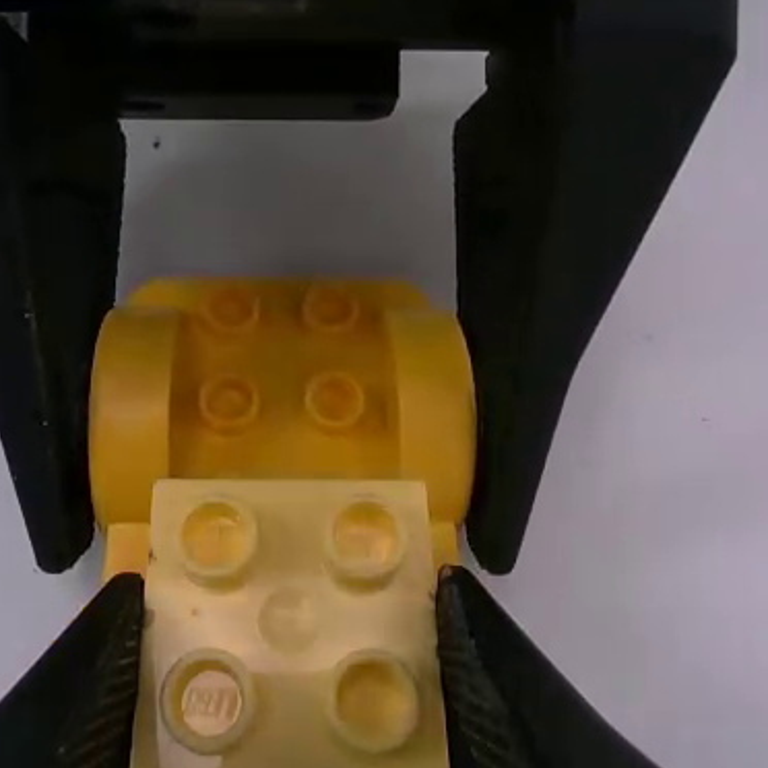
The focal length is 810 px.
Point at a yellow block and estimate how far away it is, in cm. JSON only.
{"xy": [292, 682], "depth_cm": 8.4}
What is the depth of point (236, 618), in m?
0.087
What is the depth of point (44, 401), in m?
0.107
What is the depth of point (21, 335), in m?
0.103
